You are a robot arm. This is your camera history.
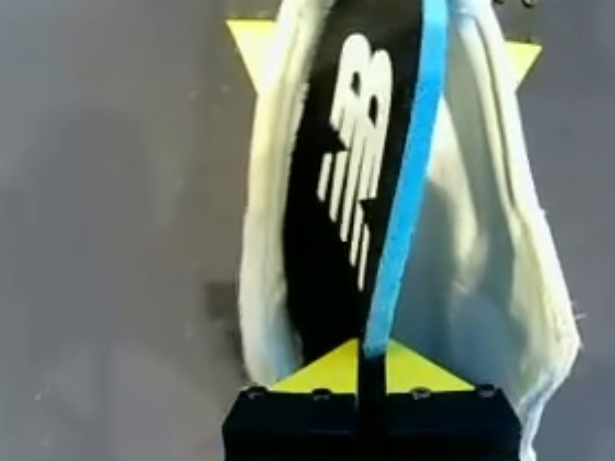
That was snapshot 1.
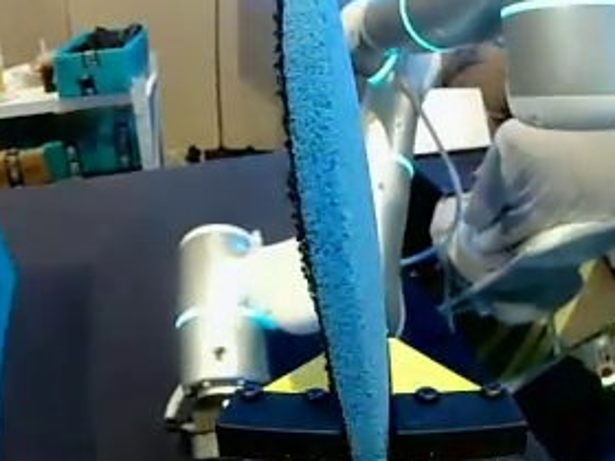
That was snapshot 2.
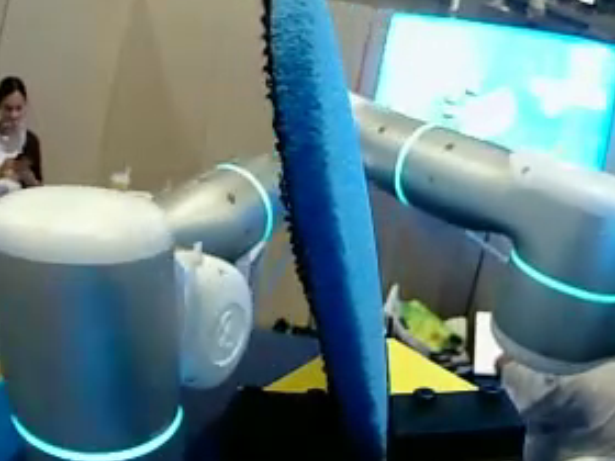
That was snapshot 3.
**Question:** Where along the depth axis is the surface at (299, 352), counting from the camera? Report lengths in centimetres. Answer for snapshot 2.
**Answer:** 61.2 cm

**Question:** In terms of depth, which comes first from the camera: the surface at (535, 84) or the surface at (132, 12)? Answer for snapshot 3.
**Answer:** the surface at (535, 84)

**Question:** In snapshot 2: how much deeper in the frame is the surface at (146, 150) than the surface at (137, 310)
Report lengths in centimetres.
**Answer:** 103.8 cm

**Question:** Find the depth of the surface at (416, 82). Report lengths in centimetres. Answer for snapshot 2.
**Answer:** 61.7 cm

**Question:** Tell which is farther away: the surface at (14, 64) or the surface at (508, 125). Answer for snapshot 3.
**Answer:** the surface at (14, 64)

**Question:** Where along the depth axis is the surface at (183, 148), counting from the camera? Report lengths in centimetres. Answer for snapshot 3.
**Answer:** 258.9 cm

